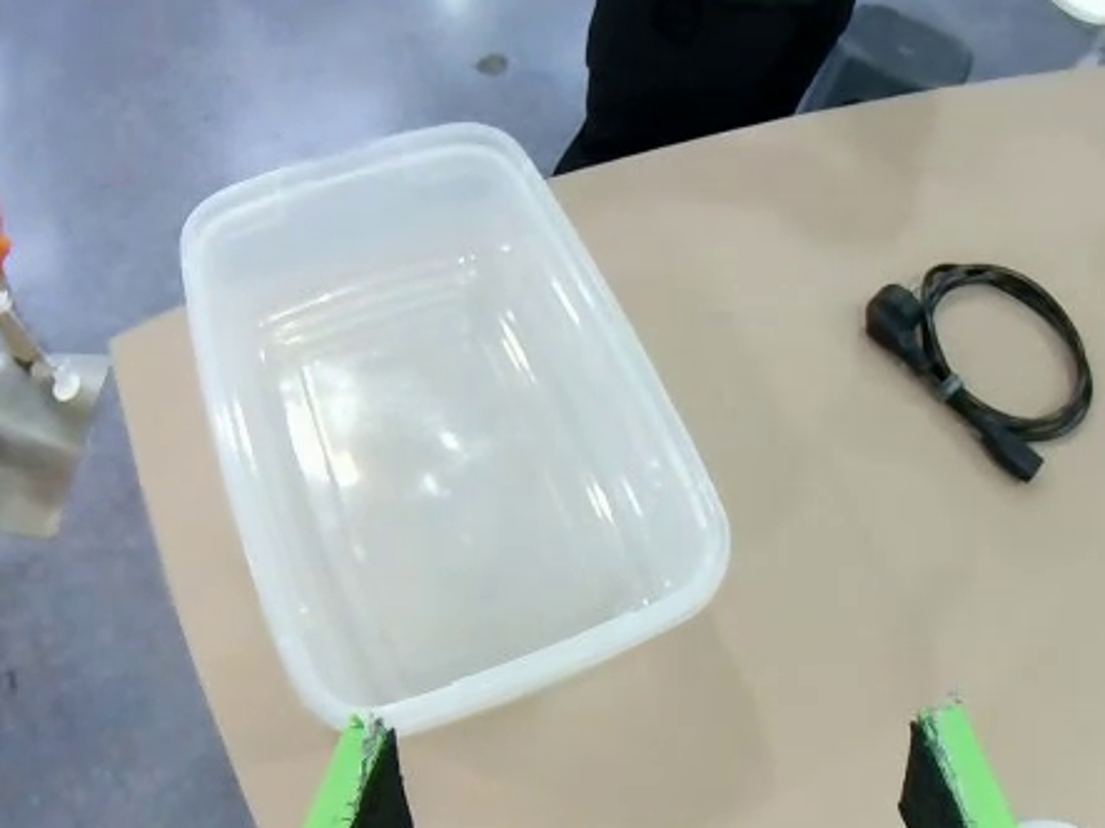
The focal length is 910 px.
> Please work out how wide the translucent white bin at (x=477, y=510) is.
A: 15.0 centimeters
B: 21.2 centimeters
B
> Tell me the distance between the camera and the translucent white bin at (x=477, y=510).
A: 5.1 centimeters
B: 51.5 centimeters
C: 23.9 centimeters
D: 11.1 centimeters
B
